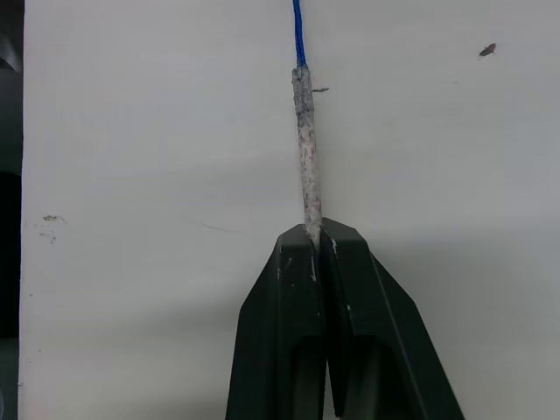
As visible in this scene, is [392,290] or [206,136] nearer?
[392,290]

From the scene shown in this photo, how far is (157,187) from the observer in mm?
107

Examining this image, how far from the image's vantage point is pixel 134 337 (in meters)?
0.095

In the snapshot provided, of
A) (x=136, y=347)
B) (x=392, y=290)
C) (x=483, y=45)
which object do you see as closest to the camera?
(x=392, y=290)

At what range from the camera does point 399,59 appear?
114 millimetres

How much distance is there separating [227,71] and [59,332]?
95mm

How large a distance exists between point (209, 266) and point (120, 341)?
3.2cm

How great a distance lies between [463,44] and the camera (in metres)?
0.118

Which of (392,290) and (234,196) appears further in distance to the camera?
(234,196)

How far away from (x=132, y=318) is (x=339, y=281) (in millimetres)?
64

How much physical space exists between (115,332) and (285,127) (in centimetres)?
7.8

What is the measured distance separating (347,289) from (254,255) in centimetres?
4.0

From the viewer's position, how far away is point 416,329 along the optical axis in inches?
2.44

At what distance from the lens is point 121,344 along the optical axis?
95 mm

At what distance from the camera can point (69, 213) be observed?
0.351 feet

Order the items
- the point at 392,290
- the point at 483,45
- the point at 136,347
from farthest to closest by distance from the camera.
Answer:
the point at 483,45
the point at 136,347
the point at 392,290

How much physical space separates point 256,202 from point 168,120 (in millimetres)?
42

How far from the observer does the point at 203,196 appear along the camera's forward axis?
105mm

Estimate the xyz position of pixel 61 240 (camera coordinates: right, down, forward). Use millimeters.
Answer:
(-68, 10, 105)

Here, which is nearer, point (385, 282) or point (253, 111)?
point (385, 282)

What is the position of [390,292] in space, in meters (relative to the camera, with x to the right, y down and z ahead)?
(0.022, 0.017, 0.067)

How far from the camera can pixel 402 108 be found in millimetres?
109

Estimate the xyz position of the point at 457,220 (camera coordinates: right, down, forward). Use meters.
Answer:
(0.052, 0.004, 0.100)
